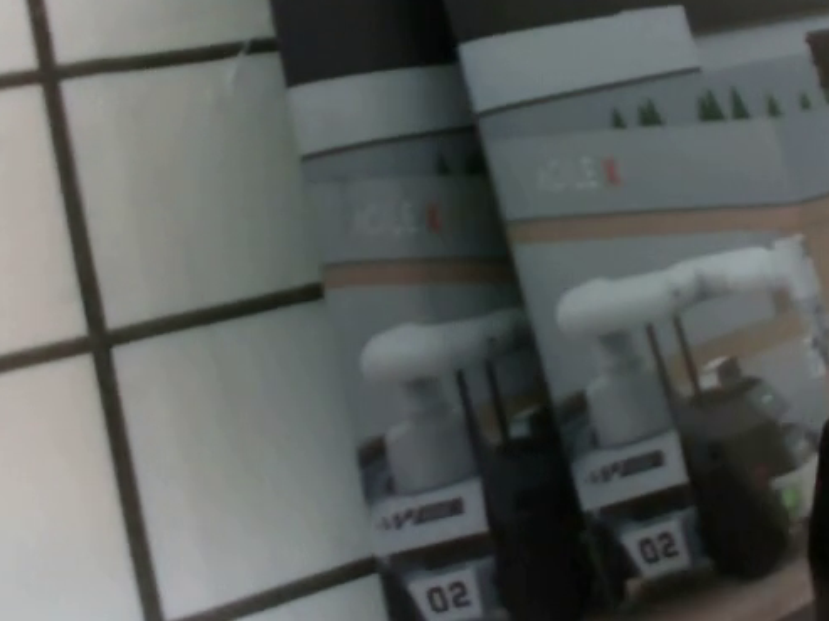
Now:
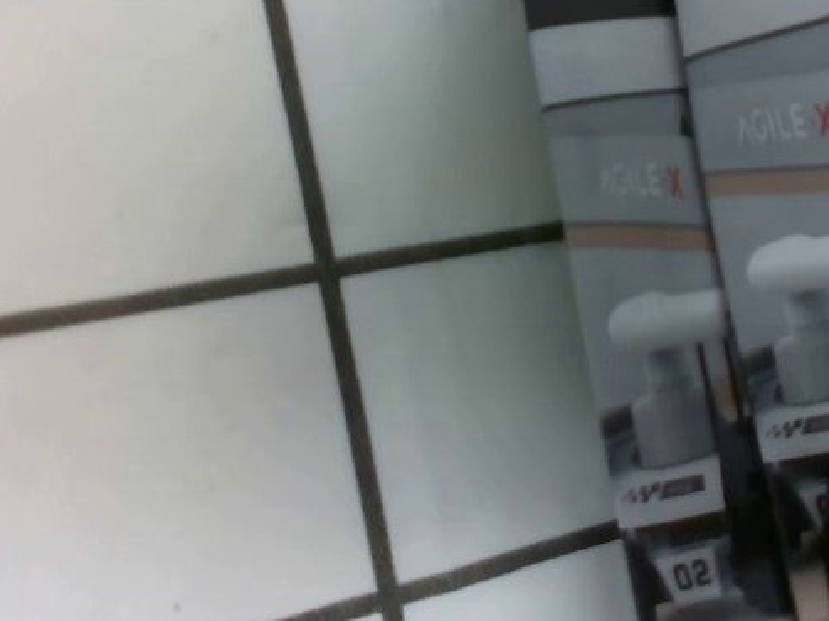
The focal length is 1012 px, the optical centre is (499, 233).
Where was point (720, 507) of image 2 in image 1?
[482, 529]
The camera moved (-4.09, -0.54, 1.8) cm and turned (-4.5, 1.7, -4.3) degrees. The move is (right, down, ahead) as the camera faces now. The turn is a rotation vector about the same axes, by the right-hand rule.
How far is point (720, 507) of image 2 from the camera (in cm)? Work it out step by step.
Match in image 1: (482, 529)
Lens distortion: small
Without the rotation = (482, 529) rotated by (4.5, -1.7, 4.3) degrees = (434, 442)
Parallax in x = 434 - 720 = -286 px
Pixels from centre = 434 - 499 = -65 px
Depth = (focal length × move right - pixels from centre × move ahead) / parallax = (1012 × (-4.09) - (-65) × 1.8) / (-286) = (-4139.08 - (-117)) / (-286) = -4022.08 / (-286) = 14.1 cm
